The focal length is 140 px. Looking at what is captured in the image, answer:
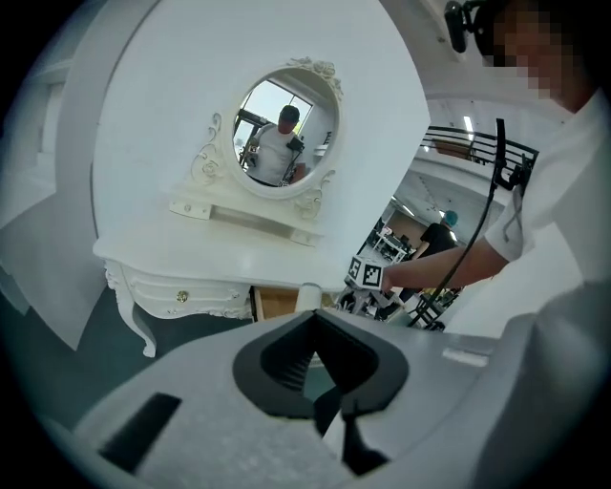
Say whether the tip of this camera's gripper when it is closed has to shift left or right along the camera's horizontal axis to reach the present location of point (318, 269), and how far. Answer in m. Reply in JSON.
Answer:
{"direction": "right", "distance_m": 0.040}

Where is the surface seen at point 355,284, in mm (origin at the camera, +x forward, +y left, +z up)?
(343, -120, -102)

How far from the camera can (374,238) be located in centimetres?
572.0

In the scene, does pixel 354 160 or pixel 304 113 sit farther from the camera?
pixel 354 160

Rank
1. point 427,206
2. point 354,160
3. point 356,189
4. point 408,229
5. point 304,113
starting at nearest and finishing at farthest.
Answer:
point 304,113 < point 354,160 < point 356,189 < point 427,206 < point 408,229

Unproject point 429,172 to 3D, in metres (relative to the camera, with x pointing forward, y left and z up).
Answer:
(2.215, -2.444, 1.436)

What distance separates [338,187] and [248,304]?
76.4cm

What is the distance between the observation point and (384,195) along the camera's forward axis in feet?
3.269

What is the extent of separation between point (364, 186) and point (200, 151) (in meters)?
0.929

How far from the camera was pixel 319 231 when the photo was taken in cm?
78.6

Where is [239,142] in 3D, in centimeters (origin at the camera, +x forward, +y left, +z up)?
(52.4, 30.2, 44.5)

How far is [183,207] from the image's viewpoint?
0.458 m

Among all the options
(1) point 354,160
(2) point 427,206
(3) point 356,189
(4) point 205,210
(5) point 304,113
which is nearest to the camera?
(4) point 205,210

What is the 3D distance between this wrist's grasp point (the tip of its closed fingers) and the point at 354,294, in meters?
0.317

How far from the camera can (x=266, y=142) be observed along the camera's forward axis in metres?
0.587

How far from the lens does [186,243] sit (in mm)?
380

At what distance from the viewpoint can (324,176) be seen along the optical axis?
2.428 feet

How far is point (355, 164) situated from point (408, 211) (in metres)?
5.729

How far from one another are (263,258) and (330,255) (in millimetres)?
431

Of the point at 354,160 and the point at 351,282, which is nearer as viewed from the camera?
the point at 351,282

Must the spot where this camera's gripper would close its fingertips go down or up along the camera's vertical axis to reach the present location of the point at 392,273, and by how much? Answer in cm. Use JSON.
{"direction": "down", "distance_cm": 3.0}

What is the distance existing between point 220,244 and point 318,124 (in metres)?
0.725

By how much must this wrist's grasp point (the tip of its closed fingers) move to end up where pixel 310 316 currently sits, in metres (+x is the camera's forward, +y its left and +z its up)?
(-0.013, 0.006, 0.001)

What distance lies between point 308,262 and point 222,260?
36.3 centimetres

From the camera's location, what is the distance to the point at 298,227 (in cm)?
70.5

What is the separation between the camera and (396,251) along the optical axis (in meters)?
5.527
